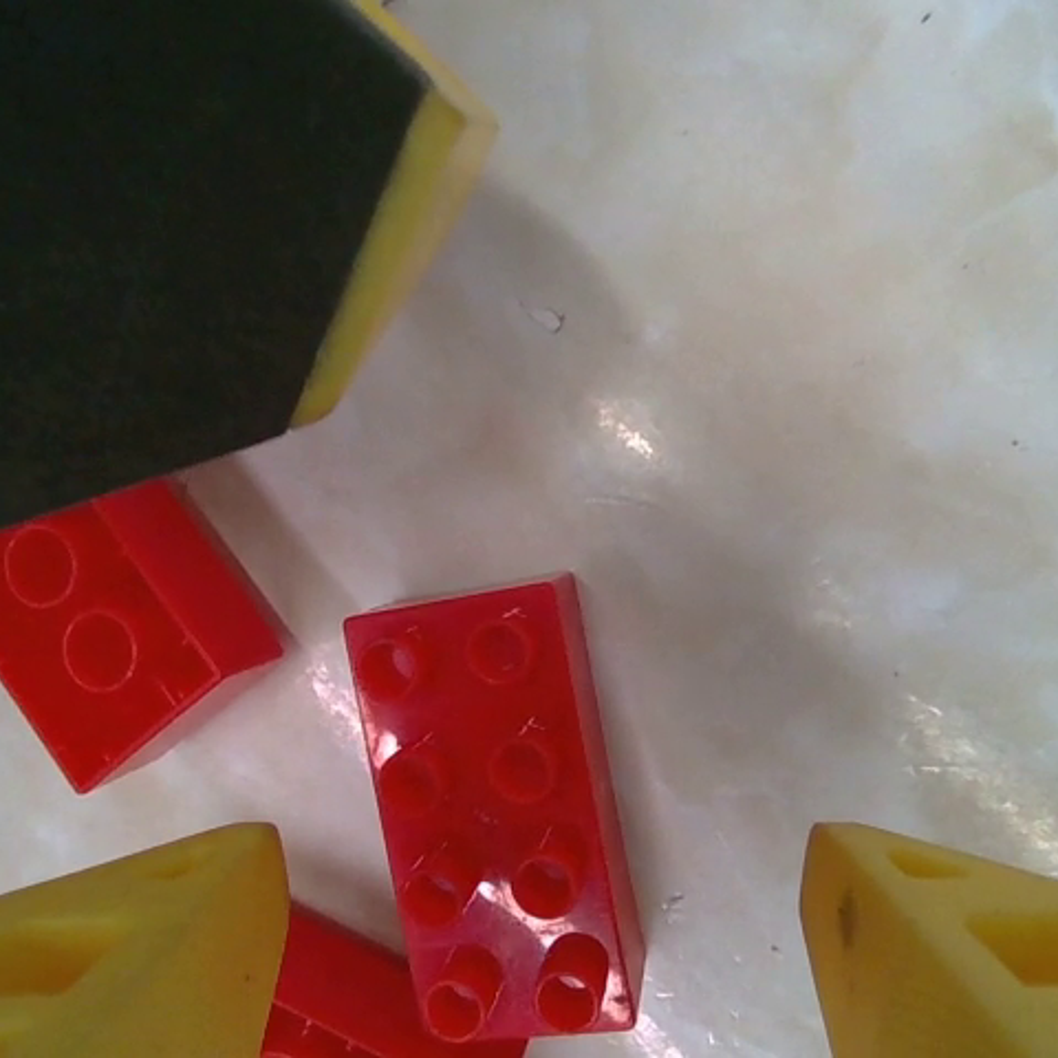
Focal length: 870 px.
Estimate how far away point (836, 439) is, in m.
0.129
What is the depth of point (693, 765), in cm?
13.5
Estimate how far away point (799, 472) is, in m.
0.130
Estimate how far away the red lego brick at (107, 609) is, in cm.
12.7
